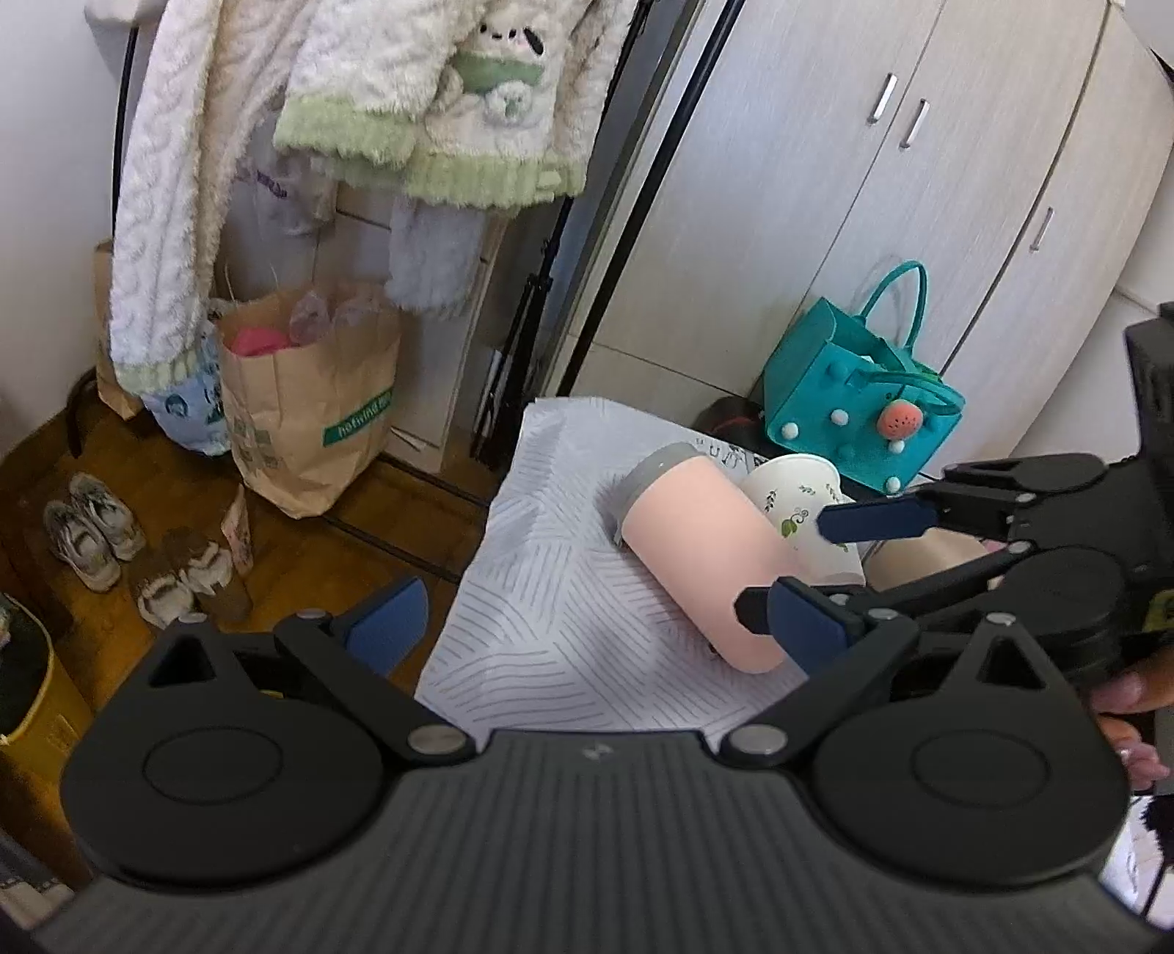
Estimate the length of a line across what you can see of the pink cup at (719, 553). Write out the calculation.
Actual span ≈ 6.0 cm
Endpoints: (672, 597), (763, 515)
Apparent span = √((763 - 672)² + (597 - 515)²) = 122 px
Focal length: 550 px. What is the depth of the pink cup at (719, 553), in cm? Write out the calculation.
Distance from the camera = focal length · actual span / apparent span = 550 · 6.0 / 122 = 27.0 cm
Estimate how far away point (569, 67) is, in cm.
63.2
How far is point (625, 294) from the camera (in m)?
0.889
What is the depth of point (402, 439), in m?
1.220
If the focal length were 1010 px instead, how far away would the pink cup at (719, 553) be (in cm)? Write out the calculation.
Distance from the camera = focal length · actual span / apparent span = 1010 · 6.0 / 122 = 49.7 cm
